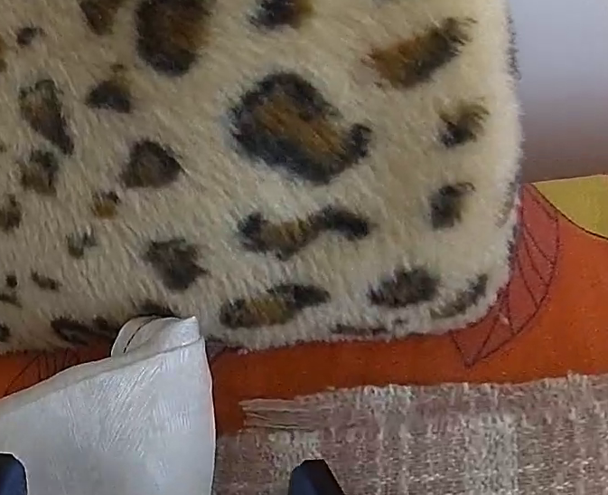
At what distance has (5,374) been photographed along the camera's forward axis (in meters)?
0.165

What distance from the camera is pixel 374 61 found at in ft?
0.306

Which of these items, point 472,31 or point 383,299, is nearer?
point 472,31

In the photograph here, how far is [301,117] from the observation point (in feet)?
0.327

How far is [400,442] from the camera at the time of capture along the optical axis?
12.1 centimetres

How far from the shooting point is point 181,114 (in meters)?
0.100

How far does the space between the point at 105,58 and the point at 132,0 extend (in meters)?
0.014

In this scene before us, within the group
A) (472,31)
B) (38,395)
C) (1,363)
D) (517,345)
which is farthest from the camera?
(1,363)

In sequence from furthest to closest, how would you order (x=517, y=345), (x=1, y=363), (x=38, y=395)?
1. (x=1, y=363)
2. (x=517, y=345)
3. (x=38, y=395)

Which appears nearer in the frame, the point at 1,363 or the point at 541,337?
the point at 541,337

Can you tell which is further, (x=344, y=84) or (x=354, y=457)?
(x=354, y=457)

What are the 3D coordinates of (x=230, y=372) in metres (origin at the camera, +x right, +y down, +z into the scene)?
(-0.019, 0.033, 0.144)

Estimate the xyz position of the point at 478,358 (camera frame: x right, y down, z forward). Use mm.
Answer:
(45, 26, 133)

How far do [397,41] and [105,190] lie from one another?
68 mm

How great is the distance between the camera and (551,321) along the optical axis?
0.136m

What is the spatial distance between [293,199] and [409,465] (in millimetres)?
63

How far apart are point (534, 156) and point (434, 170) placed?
0.348 feet

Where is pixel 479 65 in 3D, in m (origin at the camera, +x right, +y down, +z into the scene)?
(0.034, -0.033, 0.096)

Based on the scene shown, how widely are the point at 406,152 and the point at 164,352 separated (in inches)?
2.51

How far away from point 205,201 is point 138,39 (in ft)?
0.115

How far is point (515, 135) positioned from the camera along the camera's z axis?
0.362 feet

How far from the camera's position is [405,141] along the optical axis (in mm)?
103

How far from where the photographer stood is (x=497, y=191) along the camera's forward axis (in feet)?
0.365
